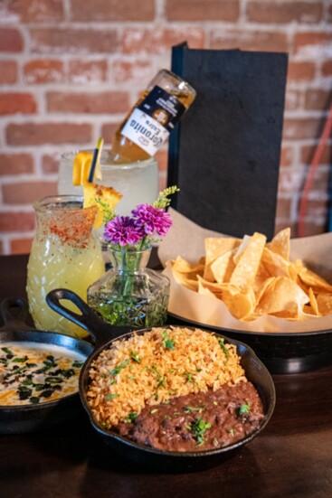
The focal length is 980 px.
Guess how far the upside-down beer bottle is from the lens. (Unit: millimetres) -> 1293 mm
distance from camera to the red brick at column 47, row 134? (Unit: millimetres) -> 1868 mm
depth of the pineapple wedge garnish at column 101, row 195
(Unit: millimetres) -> 1116 mm
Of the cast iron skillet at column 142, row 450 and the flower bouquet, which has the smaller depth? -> the cast iron skillet
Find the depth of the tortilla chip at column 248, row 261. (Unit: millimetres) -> 1190 mm
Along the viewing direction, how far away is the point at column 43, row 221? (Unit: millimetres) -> 1114 mm
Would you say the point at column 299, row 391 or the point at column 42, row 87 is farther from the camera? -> the point at column 42, row 87
